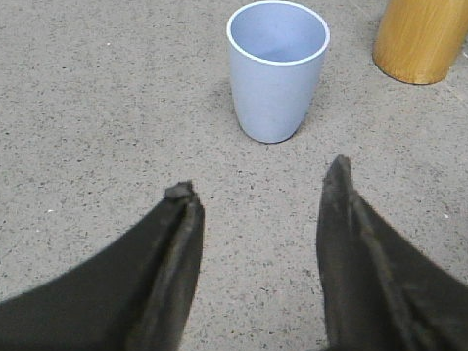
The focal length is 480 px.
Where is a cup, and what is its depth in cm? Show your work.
Location: (279, 39)
Edges: (278, 0), (278, 142)
Apparent size = 142 - 0 = 142 px
Real size ≈ 12.0 cm
Depth = focal length * real size / apparent size = 480 * 12.0 / 142 = 40.6 cm
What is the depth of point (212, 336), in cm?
31.0
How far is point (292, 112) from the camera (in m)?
0.39
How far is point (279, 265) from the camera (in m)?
0.35
